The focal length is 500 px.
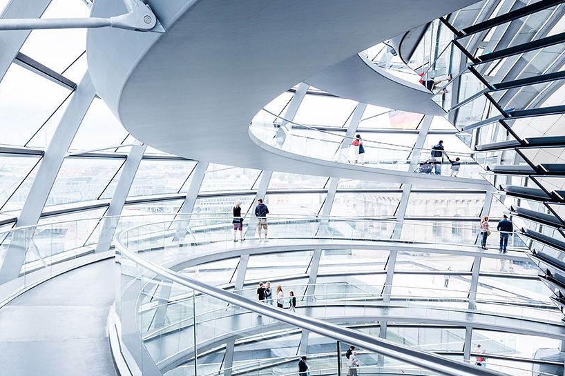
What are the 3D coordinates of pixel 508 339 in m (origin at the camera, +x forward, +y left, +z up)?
(24.98, -10.06, -6.93)

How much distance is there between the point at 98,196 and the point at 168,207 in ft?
13.9

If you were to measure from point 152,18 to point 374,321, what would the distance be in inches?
822

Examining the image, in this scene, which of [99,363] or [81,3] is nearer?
[99,363]

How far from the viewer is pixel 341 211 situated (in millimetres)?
26897

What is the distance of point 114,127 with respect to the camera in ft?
54.7

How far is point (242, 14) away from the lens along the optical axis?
12.3ft

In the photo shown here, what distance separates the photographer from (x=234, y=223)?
17500mm

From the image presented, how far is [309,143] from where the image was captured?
55.3 feet

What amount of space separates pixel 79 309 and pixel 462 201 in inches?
941

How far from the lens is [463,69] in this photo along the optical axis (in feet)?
25.2

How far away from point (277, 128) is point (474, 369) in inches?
518

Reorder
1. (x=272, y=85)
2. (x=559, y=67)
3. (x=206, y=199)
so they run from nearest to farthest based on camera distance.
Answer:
1. (x=272, y=85)
2. (x=559, y=67)
3. (x=206, y=199)

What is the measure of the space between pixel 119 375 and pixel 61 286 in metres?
5.17

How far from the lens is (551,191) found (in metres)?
8.28

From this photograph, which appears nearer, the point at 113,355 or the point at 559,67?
the point at 113,355

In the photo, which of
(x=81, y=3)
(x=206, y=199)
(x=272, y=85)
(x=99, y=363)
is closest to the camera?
(x=99, y=363)

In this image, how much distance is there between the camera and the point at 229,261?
77.8 ft

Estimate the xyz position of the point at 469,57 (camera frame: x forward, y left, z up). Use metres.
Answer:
(6.99, -2.37, 1.71)

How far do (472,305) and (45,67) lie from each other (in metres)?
20.8

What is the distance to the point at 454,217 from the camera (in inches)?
1085

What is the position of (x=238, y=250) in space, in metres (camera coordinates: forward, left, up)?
(17.94, 1.63, -2.25)

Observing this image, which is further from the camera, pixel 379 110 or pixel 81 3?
pixel 379 110
